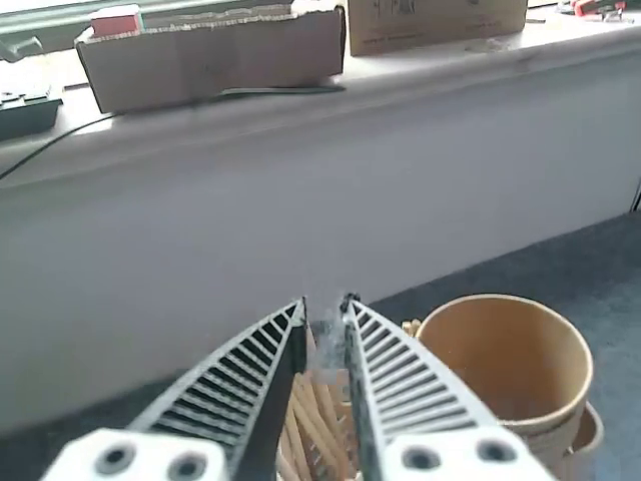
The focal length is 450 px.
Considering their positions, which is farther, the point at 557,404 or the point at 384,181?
the point at 384,181

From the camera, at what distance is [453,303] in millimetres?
230

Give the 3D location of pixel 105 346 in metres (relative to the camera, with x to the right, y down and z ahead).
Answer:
(-0.198, 0.098, 0.420)

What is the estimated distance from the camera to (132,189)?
0.365m

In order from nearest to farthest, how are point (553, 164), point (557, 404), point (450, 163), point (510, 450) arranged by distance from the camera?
point (510, 450) → point (557, 404) → point (450, 163) → point (553, 164)

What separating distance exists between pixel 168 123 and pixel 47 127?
0.286 ft

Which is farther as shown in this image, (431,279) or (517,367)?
(431,279)

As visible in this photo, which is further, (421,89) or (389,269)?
(389,269)

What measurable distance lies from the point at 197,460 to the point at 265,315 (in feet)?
1.343

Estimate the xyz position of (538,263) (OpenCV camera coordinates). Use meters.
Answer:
(0.273, 0.029, 0.568)

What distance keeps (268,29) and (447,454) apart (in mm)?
320

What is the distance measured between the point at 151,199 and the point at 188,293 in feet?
0.332

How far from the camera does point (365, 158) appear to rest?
0.440 m

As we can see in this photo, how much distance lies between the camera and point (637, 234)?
592 mm

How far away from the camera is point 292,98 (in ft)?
1.162

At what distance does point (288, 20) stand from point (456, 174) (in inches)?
10.07

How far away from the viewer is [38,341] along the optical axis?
1.284 ft

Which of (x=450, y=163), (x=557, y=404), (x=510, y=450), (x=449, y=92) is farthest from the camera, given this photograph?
(x=450, y=163)

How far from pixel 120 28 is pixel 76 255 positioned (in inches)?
7.20

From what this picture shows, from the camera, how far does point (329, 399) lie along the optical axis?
0.833 feet

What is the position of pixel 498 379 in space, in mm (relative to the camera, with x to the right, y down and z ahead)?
(97, 76, 248)

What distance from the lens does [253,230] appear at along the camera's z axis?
427 millimetres

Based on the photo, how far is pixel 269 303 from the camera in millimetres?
474
